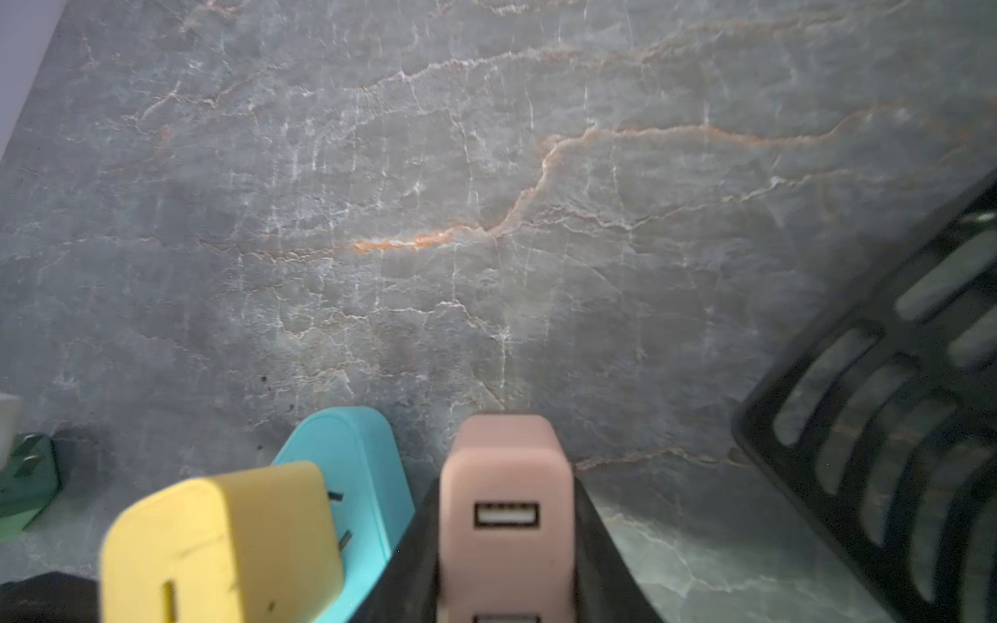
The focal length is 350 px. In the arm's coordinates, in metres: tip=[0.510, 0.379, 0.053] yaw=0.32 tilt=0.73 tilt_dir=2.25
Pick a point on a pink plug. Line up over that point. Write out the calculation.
Pink plug: pixel (504, 518)
Spot straight below the gripper: (501, 504)
Error right in the picture ≈ 0.009 m
Error up in the picture ≈ 0.005 m (measured in the arm's xy plane; from this camera angle, the point appears below the landing spot)
Picture right, in the arm's axes = (cos(yaw), sin(yaw)) = (cos(0.32), sin(0.32)) = (0.949, 0.315)
Picture up, in the arm's axes = (-sin(yaw), cos(yaw)) = (-0.315, 0.949)
Move = error right · picture right + error up · picture up = 0.009 · (0.949, 0.315) + 0.005 · (-0.315, 0.949) = (0.007, 0.008) m
Target = tip + move = (0.510, 0.379) + (0.007, 0.008) = (0.517, 0.387) m
Length of the move = √(0.007² + 0.008²) = 0.011 m
Lined up before moving (within 0.02 m)? 0.011 < 0.02, so yes
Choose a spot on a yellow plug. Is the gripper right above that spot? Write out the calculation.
Yellow plug: pixel (221, 551)
Spot straight below the gripper: (501, 504)
Error right in the picture ≈ -0.051 m
Error up in the picture ≈ -0.003 m
Picture right, in the arm's axes = (cos(yaw), sin(yaw)) = (cos(0.32), sin(0.32)) = (0.949, 0.315)
Picture up, in the arm's axes = (-sin(yaw), cos(yaw)) = (-0.315, 0.949)
Move = error right · picture right + error up · picture up = -0.051 · (0.949, 0.315) + (-0.003) · (-0.315, 0.949) = (-0.047, -0.019) m
Target = tip + move = (0.510, 0.379) + (-0.047, -0.019) = (0.463, 0.360) m
Length of the move = √((-0.047)² + (-0.019)²) = 0.051 m
Lined up (within 0.02 m)? 0.051 ≥ 0.02, so no
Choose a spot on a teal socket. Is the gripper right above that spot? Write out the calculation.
Teal socket: pixel (351, 458)
Spot straight below the gripper: (501, 504)
Error right in the picture ≈ -0.055 m
Error up in the picture ≈ 0.007 m
Picture right, in the arm's axes = (cos(yaw), sin(yaw)) = (cos(0.32), sin(0.32)) = (0.949, 0.315)
Picture up, in the arm's axes = (-sin(yaw), cos(yaw)) = (-0.315, 0.949)
Move = error right · picture right + error up · picture up = -0.055 · (0.949, 0.315) + 0.007 · (-0.315, 0.949) = (-0.054, -0.011) m
Target = tip + move = (0.510, 0.379) + (-0.054, -0.011) = (0.456, 0.368) m
Length of the move = √((-0.054)² + (-0.011)²) = 0.055 m
Lined up (within 0.02 m)? 0.055 ≥ 0.02, so no
